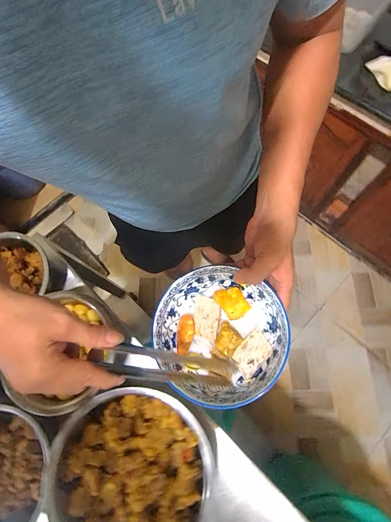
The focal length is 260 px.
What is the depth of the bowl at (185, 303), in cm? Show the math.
Endpoints: (221, 265), (221, 410)
Real size ~ 18.9 cm
Size in the image = 410 - 265 = 145 px
Distance = focal length * real size / size in the image = 260 * 18.9 / 145 = 33.9 cm
